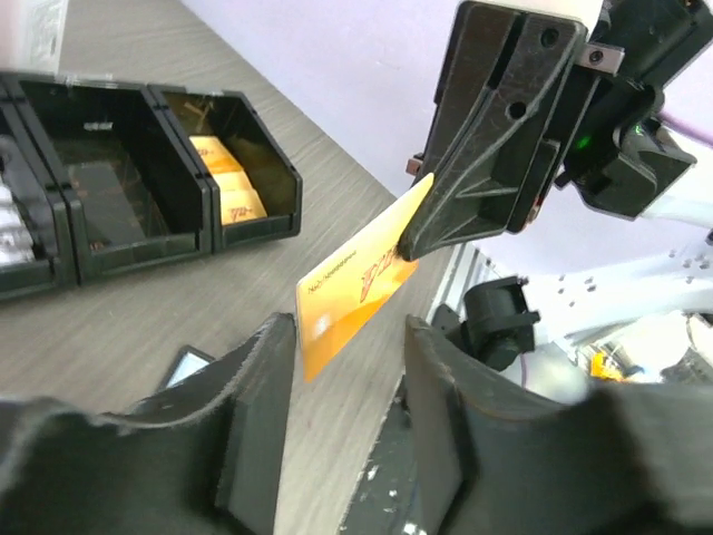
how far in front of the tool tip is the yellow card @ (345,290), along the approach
15 millimetres
